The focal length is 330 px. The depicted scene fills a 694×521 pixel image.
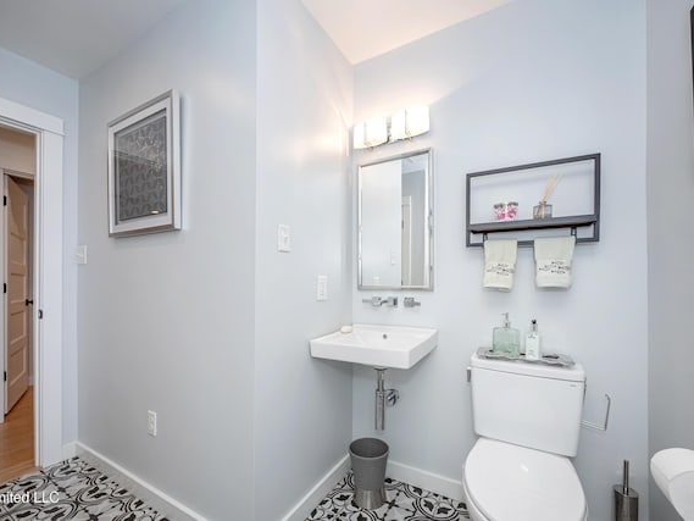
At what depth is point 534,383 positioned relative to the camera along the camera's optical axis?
4.58 feet

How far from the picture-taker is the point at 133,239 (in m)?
1.80

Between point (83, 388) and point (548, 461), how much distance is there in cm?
259

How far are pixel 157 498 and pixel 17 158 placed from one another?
288 centimetres

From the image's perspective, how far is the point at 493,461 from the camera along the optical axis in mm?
1283

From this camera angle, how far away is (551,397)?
1.37 metres

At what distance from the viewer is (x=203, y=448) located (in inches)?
58.1

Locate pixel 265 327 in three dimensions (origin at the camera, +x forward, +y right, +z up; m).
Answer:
(1.37, -0.34, -0.28)

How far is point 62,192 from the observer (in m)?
2.10

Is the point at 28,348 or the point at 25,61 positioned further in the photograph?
the point at 28,348

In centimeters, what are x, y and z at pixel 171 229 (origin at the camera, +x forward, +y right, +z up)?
(159, -85, 15)

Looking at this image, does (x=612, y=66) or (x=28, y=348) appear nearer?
(x=612, y=66)

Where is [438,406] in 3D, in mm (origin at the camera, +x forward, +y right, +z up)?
(1790, 494, -792)

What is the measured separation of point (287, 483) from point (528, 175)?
6.01 ft

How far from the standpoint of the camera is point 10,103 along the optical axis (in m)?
1.87

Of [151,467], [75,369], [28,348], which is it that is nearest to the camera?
[151,467]

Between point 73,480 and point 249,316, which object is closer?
point 249,316

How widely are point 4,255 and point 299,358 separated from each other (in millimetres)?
2756

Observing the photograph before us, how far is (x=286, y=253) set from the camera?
150 centimetres

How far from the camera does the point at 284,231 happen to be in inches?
58.5

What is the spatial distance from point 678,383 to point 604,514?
0.75m

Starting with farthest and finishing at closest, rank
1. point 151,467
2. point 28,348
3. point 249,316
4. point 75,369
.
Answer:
point 28,348 > point 75,369 > point 151,467 > point 249,316

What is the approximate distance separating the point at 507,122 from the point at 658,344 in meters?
1.15
